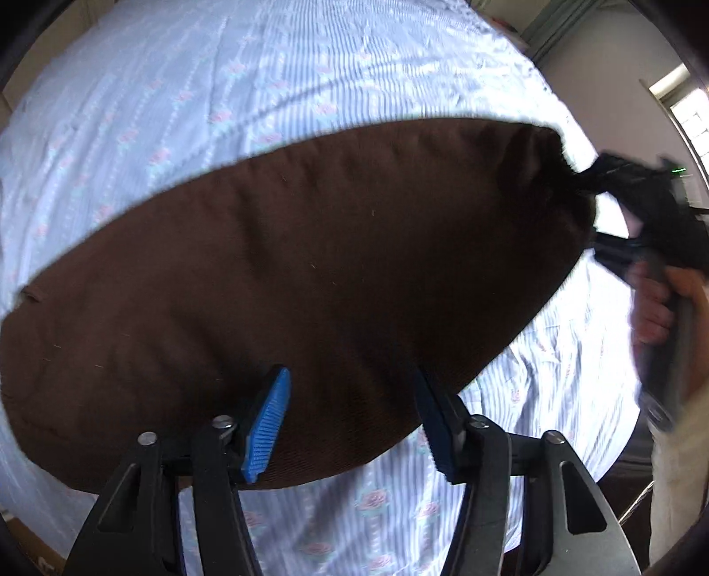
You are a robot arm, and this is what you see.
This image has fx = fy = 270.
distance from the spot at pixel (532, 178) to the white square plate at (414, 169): not found
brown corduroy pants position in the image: (309, 275)
